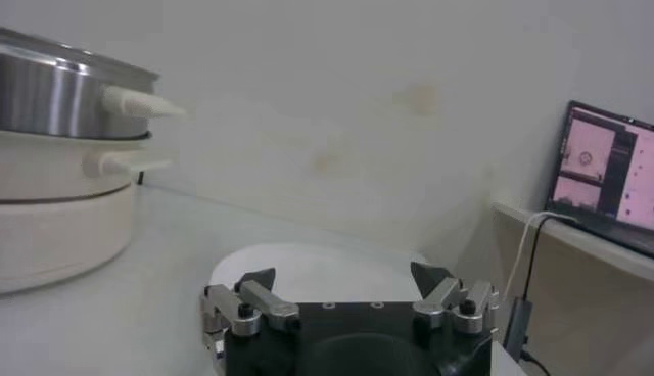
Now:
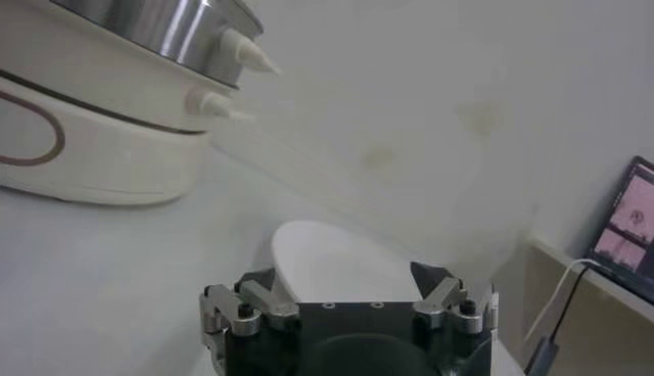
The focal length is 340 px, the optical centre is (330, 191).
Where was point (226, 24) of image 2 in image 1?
[108, 85]
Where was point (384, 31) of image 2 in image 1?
[300, 38]
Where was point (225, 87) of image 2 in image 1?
[124, 142]
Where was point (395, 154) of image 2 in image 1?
[342, 154]
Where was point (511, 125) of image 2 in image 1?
[445, 99]
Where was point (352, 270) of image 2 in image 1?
[309, 282]
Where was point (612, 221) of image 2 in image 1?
[563, 167]
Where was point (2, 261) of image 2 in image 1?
out of view
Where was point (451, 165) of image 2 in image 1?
[397, 151]
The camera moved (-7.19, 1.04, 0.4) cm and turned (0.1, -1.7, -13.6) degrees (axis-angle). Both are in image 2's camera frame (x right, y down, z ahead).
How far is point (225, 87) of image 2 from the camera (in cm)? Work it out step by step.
In image 1: (124, 142)
Lens distortion: small
Without the rotation = (124, 142) rotated by (-0.1, 1.7, 13.6) degrees = (154, 98)
Parallax in x = 154 − 225 = -71 px
Pixels from centre = 154 − 330 = -176 px
Depth = (focal length × move right − pixels from centre × move ahead) ÷ parallax = (340 × (-7.19) − (-176) × 0.4) ÷ (-71) = (-2444.6 − (-70.4)) ÷ (-71) = -2374.2 ÷ (-71) = 33.4 cm
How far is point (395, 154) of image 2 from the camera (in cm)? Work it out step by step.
In image 1: (342, 154)
Lens distortion: small
Without the rotation = (342, 154) rotated by (-0.1, 1.7, 13.6) degrees = (360, 160)
Parallax in x = 360 − 395 = -35 px
Pixels from centre = 360 − 330 = 30 px
Depth = (focal length × move right − pixels from centre × move ahead) ÷ parallax = (340 × (-7.19) − 30 × 0.4) ÷ (-35) = (-2444.6 − 12) ÷ (-35) = -2456.6 ÷ (-35) = 70.2 cm
